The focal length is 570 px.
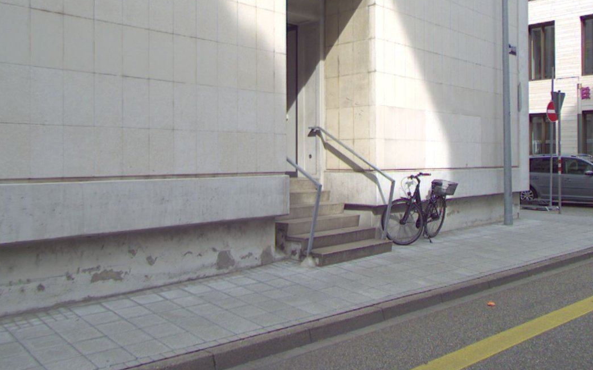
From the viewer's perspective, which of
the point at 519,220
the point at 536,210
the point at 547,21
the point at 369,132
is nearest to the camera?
the point at 369,132

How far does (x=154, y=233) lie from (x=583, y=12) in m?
24.8

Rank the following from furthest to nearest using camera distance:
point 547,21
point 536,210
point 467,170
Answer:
point 547,21 > point 536,210 > point 467,170

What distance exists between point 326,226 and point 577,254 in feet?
12.6

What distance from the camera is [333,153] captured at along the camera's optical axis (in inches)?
371

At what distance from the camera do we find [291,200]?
28.0 feet

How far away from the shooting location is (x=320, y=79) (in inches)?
371

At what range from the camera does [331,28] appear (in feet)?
30.6

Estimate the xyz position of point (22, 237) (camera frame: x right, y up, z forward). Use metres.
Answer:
(-2.41, -0.45, 4.96)

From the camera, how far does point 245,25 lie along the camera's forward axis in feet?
22.2

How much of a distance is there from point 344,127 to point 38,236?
5.37 meters

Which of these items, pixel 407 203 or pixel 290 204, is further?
pixel 407 203

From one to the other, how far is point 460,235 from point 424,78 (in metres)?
2.67

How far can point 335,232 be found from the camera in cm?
785

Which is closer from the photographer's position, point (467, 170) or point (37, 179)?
point (37, 179)

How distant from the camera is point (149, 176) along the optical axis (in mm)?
5914

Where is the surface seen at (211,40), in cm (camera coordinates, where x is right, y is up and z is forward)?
(-97, 161, 642)

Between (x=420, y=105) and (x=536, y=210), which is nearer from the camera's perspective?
(x=420, y=105)

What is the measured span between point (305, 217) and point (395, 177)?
1937mm

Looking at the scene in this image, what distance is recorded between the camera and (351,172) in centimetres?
917

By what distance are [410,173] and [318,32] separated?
275 cm

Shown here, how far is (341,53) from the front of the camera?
9.19 metres

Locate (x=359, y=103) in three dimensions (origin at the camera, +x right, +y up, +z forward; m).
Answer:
(1.00, 1.26, 9.00)
